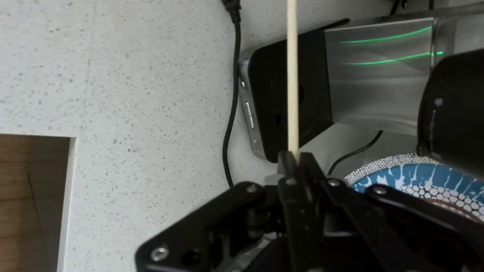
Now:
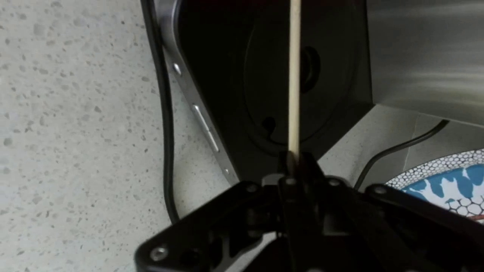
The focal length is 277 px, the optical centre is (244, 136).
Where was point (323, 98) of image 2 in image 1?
[304, 112]
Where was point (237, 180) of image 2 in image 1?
[261, 144]
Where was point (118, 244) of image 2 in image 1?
[199, 171]
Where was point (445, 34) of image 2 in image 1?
[362, 84]
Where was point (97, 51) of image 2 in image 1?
[211, 74]
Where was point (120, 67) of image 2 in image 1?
[217, 82]
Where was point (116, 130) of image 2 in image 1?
[210, 110]
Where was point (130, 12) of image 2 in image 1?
[225, 60]
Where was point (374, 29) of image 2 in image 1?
[331, 81]
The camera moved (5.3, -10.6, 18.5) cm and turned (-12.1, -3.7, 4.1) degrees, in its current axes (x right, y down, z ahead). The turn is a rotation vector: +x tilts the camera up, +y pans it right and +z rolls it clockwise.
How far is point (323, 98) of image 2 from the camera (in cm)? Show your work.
Match in image 1: (304, 112)
Lens distortion: small
Without the rotation = (304, 112) rotated by (12.1, 3.7, -4.1) degrees = (322, 45)
Parallax in y = 45 - 98 = -53 px
Pixels from centre = 45 - 136 = -91 px
Depth = (focal length · move down - pixels from centre · move ahead) / parallax = (277 · (-10.6) - (-91) · 18.5) / (-53) = (-2936.2 - (-1683.5)) / (-53) = -1252.7 / (-53) = 23.6 cm
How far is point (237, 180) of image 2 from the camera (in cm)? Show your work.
Match in image 1: (261, 144)
Lens distortion: small
Without the rotation = (261, 144) rotated by (12.1, 3.7, -4.1) degrees = (278, 83)
Parallax in y = 83 - 180 = -97 px
Pixels from centre = 83 - 136 = -53 px
Depth = (focal length · move down - pixels from centre · move ahead) / parallax = (277 · (-10.6) - (-53) · 18.5) / (-97) = (-2936.2 - (-980.5)) / (-97) = -1955.7 / (-97) = 20.2 cm
